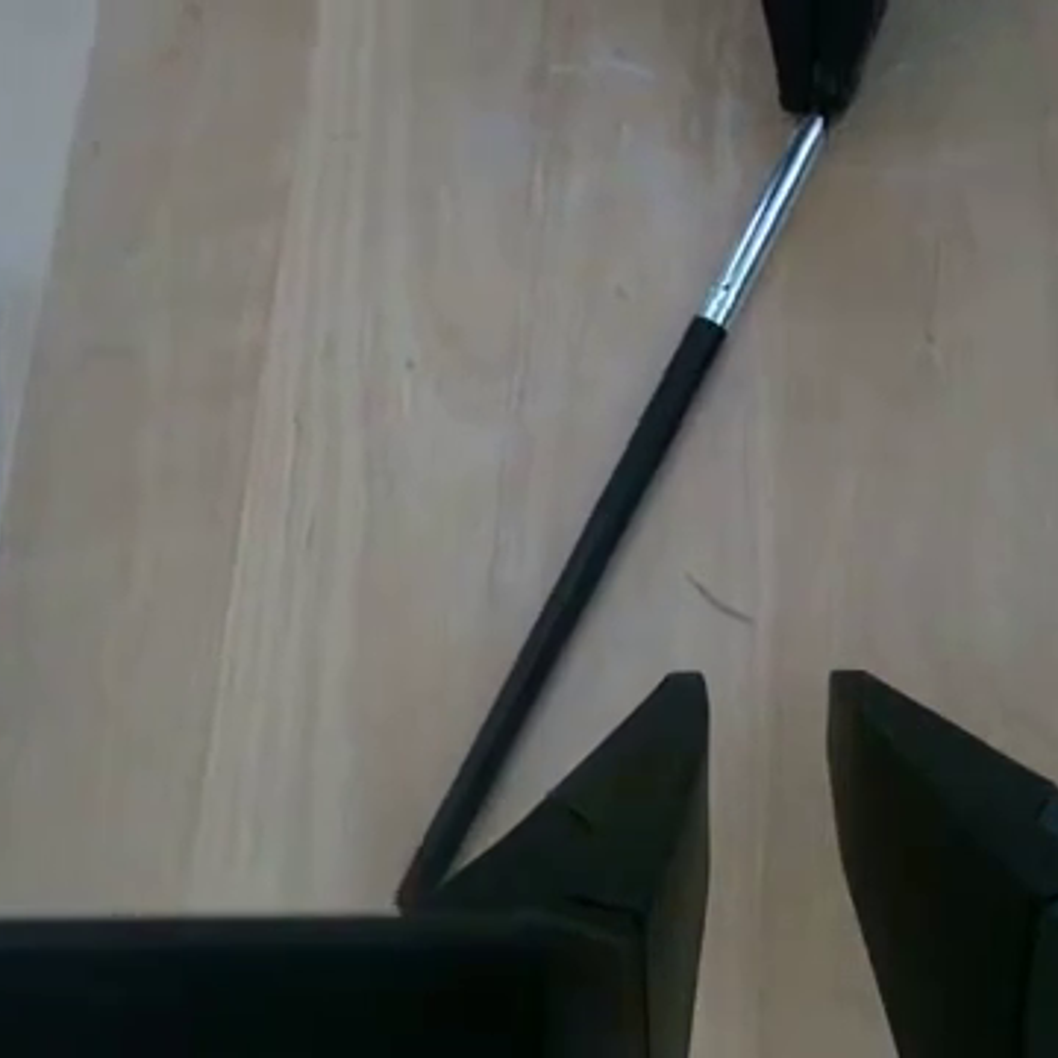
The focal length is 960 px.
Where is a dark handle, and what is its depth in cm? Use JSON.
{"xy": [668, 407], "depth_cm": 16.0}
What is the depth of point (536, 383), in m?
0.168
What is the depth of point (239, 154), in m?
0.186
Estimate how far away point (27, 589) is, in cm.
17.3
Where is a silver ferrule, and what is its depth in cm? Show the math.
Location: (733, 283)
Edge pixels: (713, 322), (822, 117)
Size in pixels = √((822 - 713)² + (322 - 117)²) = 232 px
Physical size ≈ 4.2 cm
Distance from the camera = focal length × physical size / size in pixels = 960 × 4.2 / 232 = 17.4 cm
